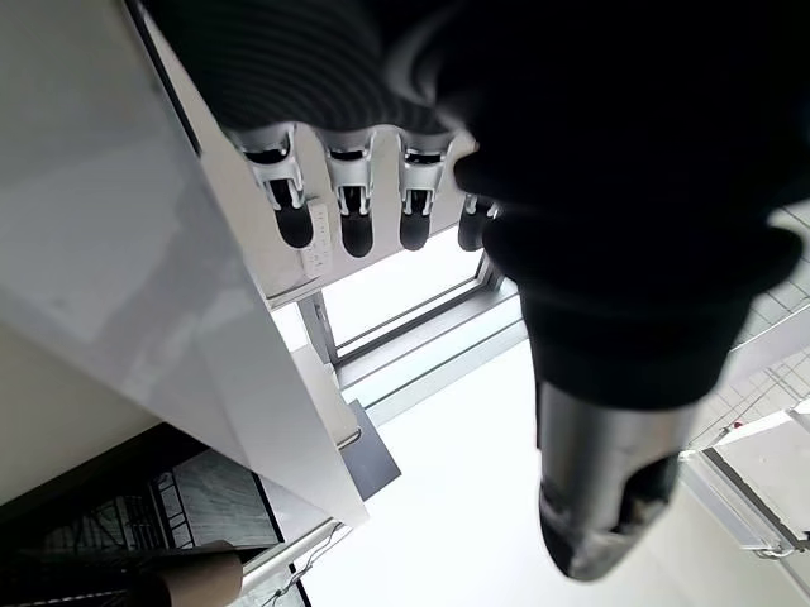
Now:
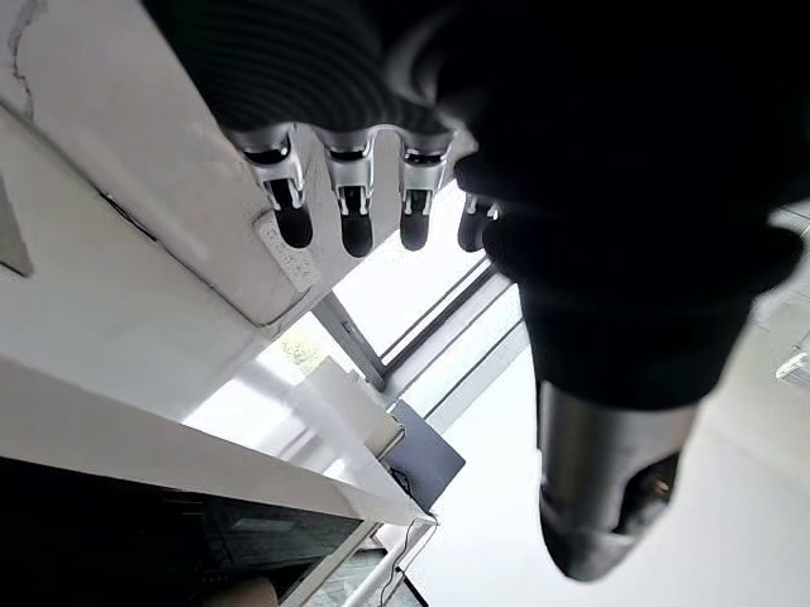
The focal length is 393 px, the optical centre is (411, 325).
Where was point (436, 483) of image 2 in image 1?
[368, 487]
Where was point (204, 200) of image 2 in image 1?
hidden
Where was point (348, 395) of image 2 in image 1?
[322, 387]
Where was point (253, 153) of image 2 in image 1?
on the gripper
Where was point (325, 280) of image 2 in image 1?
[334, 272]
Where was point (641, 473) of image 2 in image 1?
on the gripper
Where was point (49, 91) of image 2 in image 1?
hidden
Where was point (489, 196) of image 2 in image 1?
on the gripper
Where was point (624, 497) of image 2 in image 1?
on the gripper
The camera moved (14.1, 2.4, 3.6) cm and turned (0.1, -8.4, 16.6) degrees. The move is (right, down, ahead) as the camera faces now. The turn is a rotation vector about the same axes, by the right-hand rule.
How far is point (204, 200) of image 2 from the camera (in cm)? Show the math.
Match in image 1: hidden, so can't triangulate
Depth ≈ 71.0 cm
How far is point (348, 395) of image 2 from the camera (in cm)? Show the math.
Match in image 1: (322, 387)
Lens distortion: small
Corrected for the turn = (322, 387) rotated by (-0.1, 8.4, -16.6) degrees = (401, 401)
Shift in x = 401 − 348 = 53 px
Pixels from centre = 401 − 411 = -10 px
Depth = (focal length × move right − pixels from centre × move ahead) ÷ shift = (393 × 14.1 − (-10) × 3.6) ÷ 53 = (5541.3 − (-36)) ÷ 53 = 5577.3 ÷ 53 = 105.2 cm
